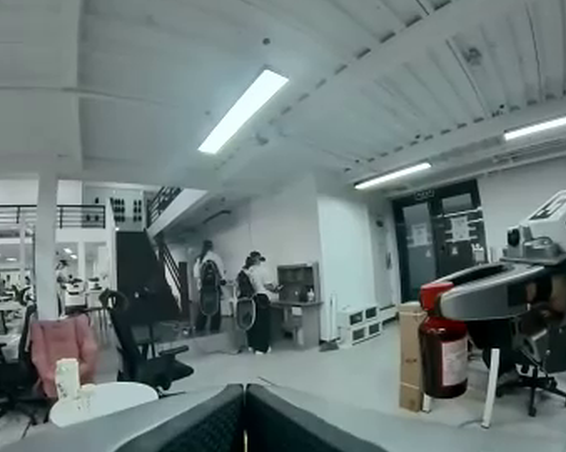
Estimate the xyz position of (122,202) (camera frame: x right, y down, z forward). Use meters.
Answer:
(-4.938, -0.847, 6.931)

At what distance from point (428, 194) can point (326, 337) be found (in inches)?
145.24

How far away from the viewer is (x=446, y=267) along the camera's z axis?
15.740ft

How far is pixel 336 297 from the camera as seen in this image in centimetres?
394.7

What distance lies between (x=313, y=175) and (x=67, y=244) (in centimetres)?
780.2

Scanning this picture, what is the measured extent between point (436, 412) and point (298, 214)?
3333 millimetres

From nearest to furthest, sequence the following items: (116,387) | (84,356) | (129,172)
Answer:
(116,387), (84,356), (129,172)

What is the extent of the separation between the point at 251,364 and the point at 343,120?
10.926 ft

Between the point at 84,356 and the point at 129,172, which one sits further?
the point at 129,172

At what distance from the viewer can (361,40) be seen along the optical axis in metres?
1.801

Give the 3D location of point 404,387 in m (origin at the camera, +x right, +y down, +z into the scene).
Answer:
(1.064, 1.305, 1.793)

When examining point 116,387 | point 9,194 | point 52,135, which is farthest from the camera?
point 9,194

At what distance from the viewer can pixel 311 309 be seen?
383.2cm

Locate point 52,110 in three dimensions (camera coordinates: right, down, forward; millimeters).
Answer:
(-2182, -1229, 1798)

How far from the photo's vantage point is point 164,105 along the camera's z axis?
2198 mm

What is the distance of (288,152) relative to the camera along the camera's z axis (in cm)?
366.4

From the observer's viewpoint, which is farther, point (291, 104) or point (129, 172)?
point (129, 172)

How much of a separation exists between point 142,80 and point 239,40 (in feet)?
2.947

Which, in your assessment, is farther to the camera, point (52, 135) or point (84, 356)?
point (52, 135)

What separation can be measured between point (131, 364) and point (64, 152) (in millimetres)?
2831

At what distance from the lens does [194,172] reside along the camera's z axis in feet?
12.238

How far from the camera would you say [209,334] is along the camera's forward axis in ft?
11.995

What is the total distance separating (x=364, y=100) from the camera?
8.510ft
